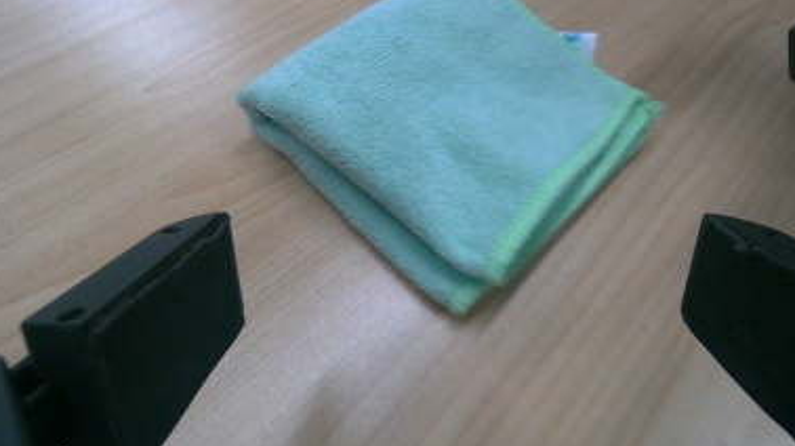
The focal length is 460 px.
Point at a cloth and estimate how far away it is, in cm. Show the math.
Location: (451, 142)
Edges: (354, 17), (566, 222)
Span in the image = √((566 − 354)² + (222 − 17)²) = 295 px
True span ≈ 11.4 cm
Depth = focal length × true span / span in the image = 460 × 11.4 / 295 = 17.8 cm
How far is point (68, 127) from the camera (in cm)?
18.5
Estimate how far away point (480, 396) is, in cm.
14.6
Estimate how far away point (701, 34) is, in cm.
24.7
